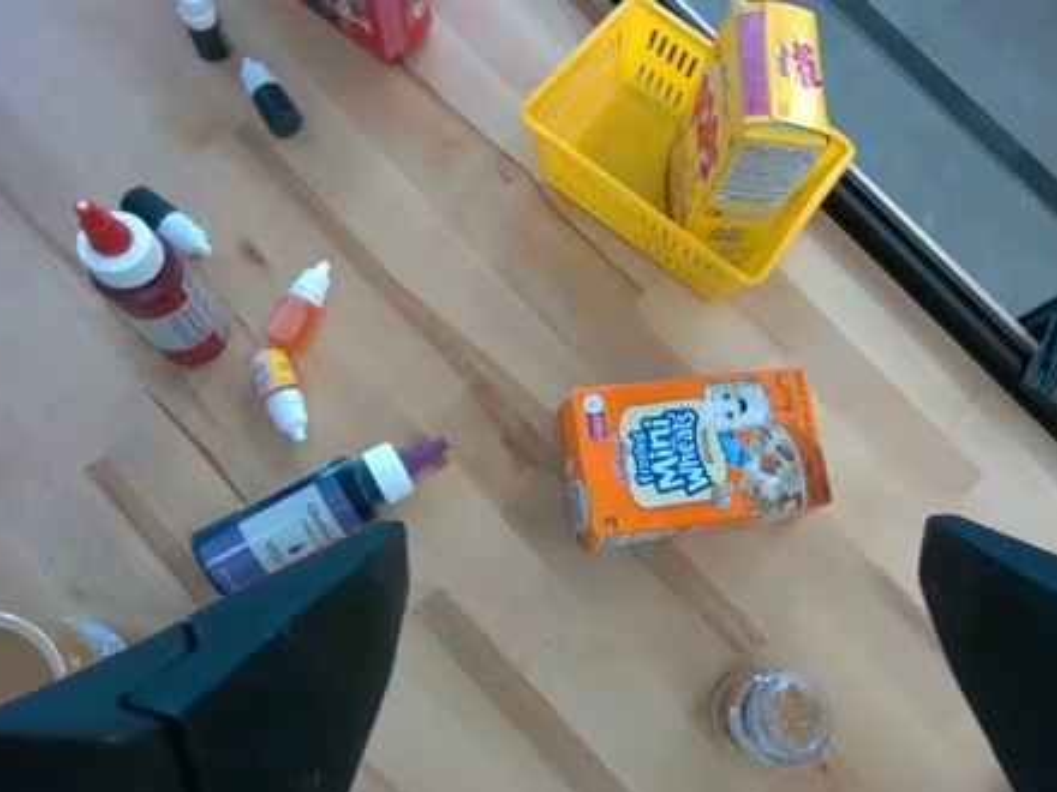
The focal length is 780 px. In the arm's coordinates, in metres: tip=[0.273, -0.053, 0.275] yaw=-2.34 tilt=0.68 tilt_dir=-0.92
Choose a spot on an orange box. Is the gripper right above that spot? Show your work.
Orange box: pixel (693, 457)
Spot straight below the gripper: (566, 640)
Gap right in the image ~ 0.057 m
Gap up in the image ~ 0.083 m
Image right, in the arm's axes = (cos(yaw), sin(yaw)) = (cos(-2.34), sin(-2.34)) = (-0.696, -0.718)
Image up, in the arm's axes = (-sin(yaw), cos(yaw)) = (0.718, -0.696)
Move = gap right * image right + gap up * image up = 0.057 * (-0.696, -0.718) + 0.083 * (0.718, -0.696) = (0.020, -0.099) m
New position = tip + move = (0.273, -0.053) + (0.020, -0.099) = (0.293, -0.152) m
Distance to move = sqrt(0.020**2 + (-0.099)**2) = 0.101 m
Lined up (within 0.02 m)? 0.101 >= 0.02, so no
